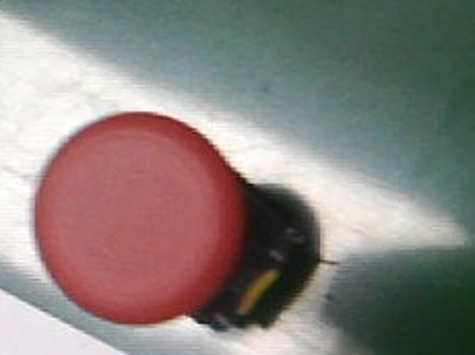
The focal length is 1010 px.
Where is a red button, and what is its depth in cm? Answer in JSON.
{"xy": [170, 217], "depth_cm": 11.7}
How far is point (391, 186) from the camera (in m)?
0.253
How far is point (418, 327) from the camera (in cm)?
25.1
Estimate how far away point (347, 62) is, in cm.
25.5
